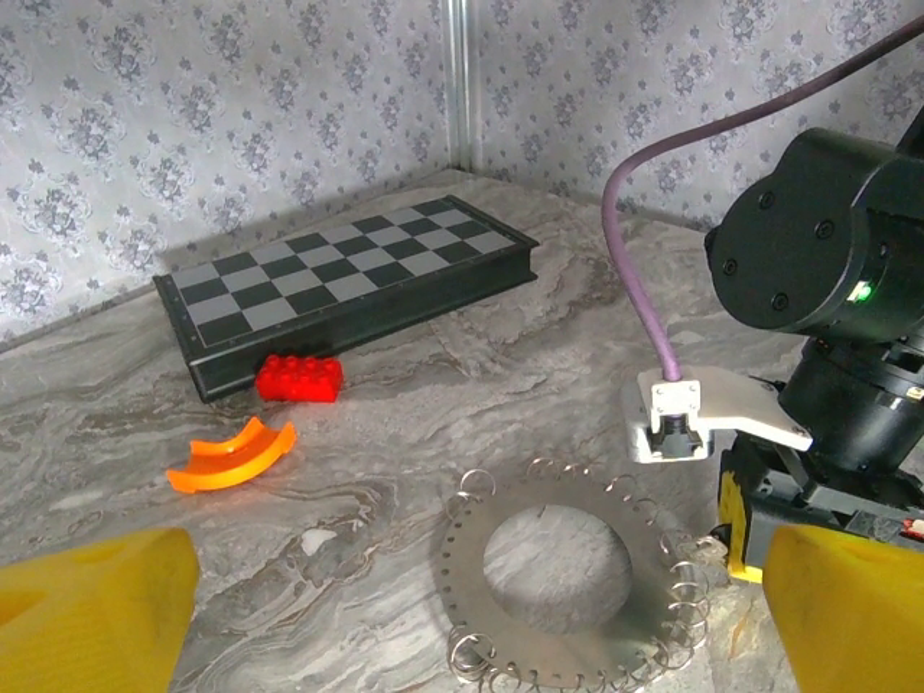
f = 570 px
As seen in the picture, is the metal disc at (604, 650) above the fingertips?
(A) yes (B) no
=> (B) no
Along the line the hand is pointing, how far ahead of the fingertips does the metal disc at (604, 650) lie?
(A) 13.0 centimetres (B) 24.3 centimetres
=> (A) 13.0 centimetres
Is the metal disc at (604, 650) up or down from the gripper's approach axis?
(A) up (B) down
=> (B) down
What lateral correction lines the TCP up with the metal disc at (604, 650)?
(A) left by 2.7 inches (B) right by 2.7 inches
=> (B) right by 2.7 inches
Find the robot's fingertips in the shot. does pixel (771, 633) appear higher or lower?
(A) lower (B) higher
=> (A) lower
